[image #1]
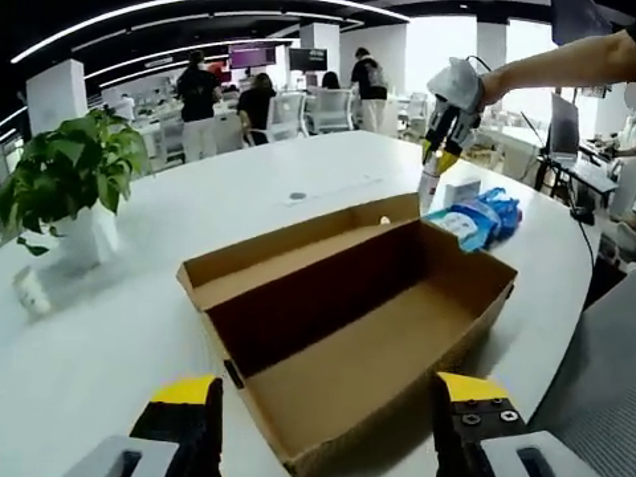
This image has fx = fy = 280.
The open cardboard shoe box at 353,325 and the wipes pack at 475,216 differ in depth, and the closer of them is the open cardboard shoe box.
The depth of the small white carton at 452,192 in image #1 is 53.8cm.
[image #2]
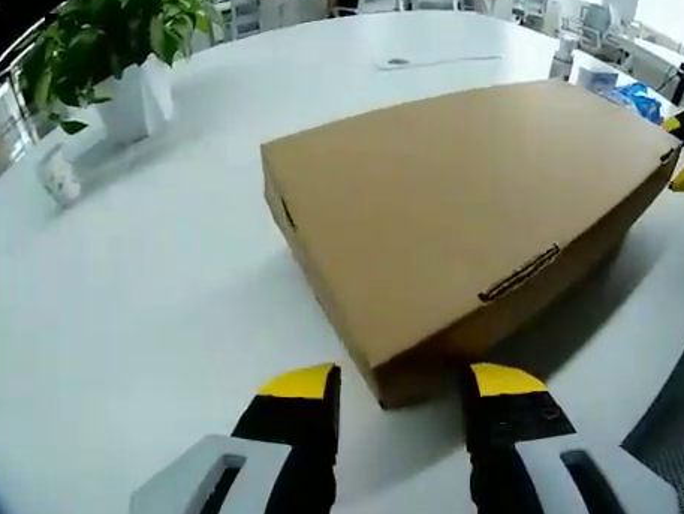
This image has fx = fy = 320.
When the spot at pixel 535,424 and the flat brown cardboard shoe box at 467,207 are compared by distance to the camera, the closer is the spot at pixel 535,424.
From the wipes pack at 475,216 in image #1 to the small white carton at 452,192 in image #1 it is 9.0cm.
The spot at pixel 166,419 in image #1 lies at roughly 6.8cm from the camera.
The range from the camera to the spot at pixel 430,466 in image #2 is 14.6cm.
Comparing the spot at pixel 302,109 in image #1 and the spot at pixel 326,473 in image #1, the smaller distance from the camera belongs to the spot at pixel 326,473 in image #1.
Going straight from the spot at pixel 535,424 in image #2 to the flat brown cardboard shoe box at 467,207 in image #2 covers 8.9cm.
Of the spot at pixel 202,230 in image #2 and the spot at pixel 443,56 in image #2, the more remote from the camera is the spot at pixel 443,56 in image #2.
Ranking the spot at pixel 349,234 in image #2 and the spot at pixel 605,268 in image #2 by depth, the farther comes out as the spot at pixel 605,268 in image #2.
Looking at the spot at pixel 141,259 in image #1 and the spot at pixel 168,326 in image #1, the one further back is the spot at pixel 141,259 in image #1.
